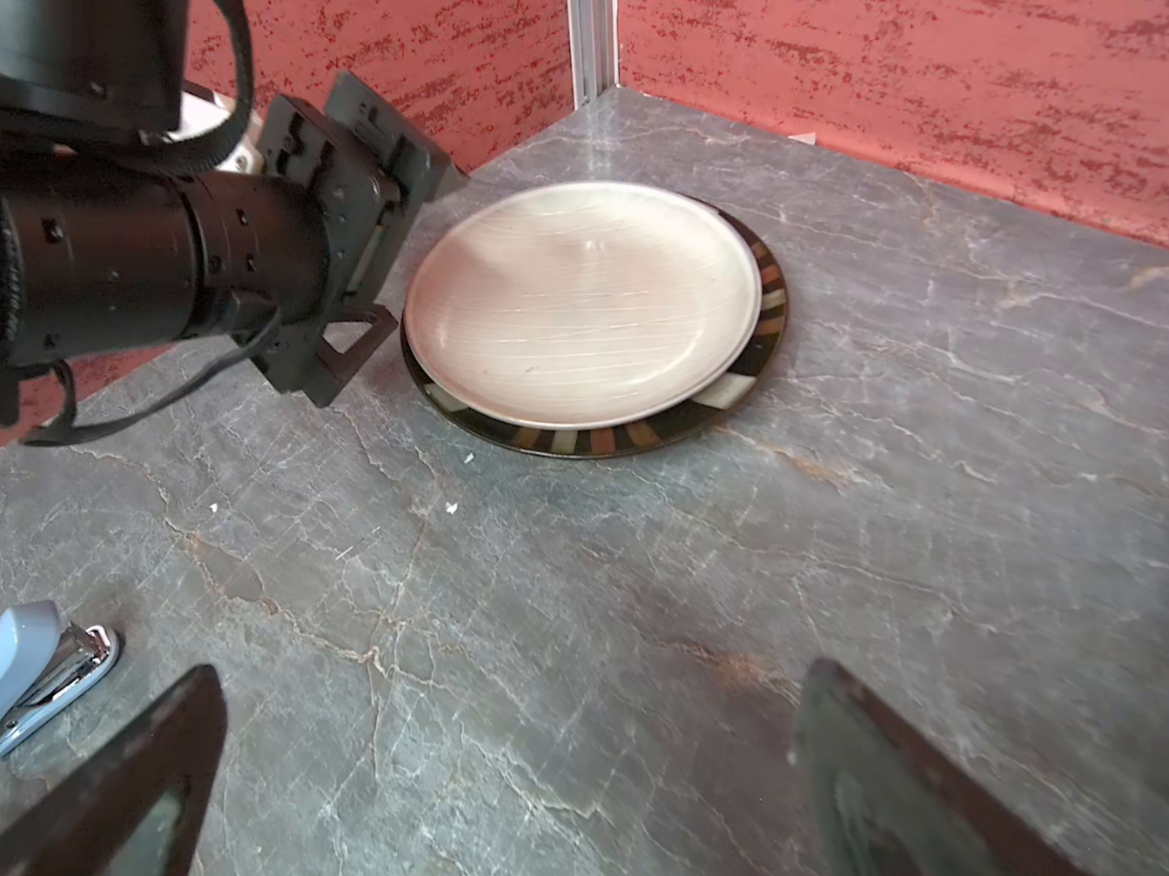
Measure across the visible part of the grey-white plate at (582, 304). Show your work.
Real size ~ 20.1 cm
Opposite edges: (405, 327), (760, 283)
Size in the image = sqrt((760 - 405)**2 + (327 - 283)**2) = 358 px
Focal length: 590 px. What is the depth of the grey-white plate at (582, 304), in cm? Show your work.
Depth = focal length * real size / size in the image = 590 * 20.1 / 358 = 33.1 cm
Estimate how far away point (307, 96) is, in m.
0.46
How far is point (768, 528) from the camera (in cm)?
26.4
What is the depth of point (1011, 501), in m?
0.25
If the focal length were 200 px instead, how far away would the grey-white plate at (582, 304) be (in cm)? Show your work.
Depth = focal length * real size / size in the image = 200 * 20.1 / 358 = 11.2 cm
